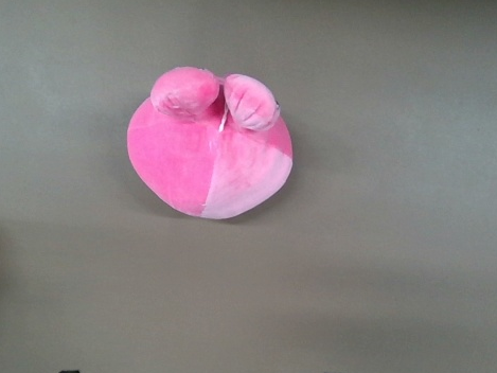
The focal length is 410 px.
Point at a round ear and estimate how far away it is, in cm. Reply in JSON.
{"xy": [184, 90], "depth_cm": 33.4}
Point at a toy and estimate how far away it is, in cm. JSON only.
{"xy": [211, 145], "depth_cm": 38.7}
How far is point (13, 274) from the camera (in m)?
0.560
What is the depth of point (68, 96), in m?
0.522
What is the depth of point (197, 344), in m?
0.578
